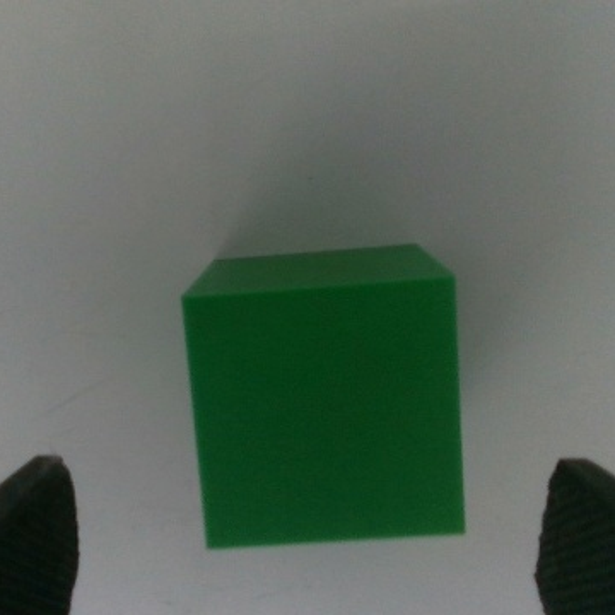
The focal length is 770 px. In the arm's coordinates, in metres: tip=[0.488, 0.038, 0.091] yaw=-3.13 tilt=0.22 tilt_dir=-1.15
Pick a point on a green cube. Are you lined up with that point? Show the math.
Green cube: pixel (322, 327)
Going straight down, the gripper lands at: (315, 457)
Offset right in the picture ≈ 0.000 m
Offset up in the picture ≈ 0.025 m
Picture right, in the arm's axes = (cos(yaw), sin(yaw)) = (cos(-3.13), sin(-3.13)) = (-1.000, -0.012)
Picture up, in the arm's axes = (-sin(yaw), cos(yaw)) = (0.012, -1.000)
Move = offset right × picture right + offset up × picture up = 0.000 × (-1.000, -0.012) + 0.025 × (0.012, -1.000) = (0.000, -0.025) m
Target = tip + move = (0.488, 0.038) + (0.000, -0.025) = (0.488, 0.013) m
Distance to move = √(0.000² + (-0.025)²) = 0.025 m
Lined up (within 0.02 m)? 0.025 ≥ 0.02, so no
